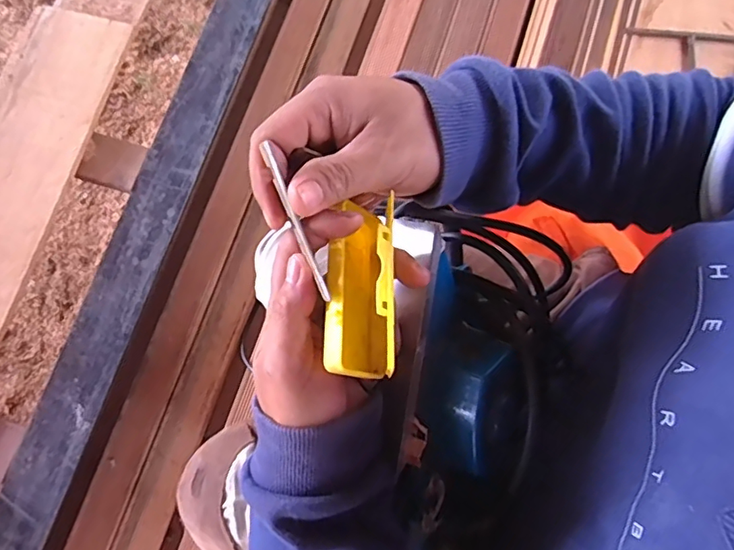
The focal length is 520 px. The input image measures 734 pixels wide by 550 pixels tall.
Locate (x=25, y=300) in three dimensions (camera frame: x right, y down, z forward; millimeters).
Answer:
(-1155, 86, 1767)

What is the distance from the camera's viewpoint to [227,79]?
3.202 ft

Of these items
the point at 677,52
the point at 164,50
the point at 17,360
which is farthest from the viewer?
the point at 164,50

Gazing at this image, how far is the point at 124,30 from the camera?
0.95 meters

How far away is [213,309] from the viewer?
0.94 metres

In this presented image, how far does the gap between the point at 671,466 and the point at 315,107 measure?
0.24m

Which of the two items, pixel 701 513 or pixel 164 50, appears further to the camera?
pixel 164 50

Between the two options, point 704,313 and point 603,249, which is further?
point 603,249

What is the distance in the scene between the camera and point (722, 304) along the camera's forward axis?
273 mm

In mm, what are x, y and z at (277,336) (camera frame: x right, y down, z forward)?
(-45, 31, 264)

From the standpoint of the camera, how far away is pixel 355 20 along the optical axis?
3.516ft

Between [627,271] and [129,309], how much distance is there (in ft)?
2.47

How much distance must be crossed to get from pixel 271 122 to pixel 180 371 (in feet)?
2.41

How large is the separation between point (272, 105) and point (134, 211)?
1.116 ft

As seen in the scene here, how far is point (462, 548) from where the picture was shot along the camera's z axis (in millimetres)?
407

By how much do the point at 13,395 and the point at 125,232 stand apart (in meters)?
1.18

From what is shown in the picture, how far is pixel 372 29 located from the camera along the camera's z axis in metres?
1.06

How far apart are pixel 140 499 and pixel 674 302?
0.86 metres

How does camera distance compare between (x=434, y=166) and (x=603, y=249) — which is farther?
(x=603, y=249)

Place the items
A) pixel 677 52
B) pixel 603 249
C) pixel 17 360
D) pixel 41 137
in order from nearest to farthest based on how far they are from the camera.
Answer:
pixel 603 249
pixel 677 52
pixel 41 137
pixel 17 360

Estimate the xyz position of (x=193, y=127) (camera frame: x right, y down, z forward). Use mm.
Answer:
(-316, -268, 952)

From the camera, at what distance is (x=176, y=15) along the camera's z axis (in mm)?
2041

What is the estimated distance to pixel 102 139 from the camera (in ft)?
3.09
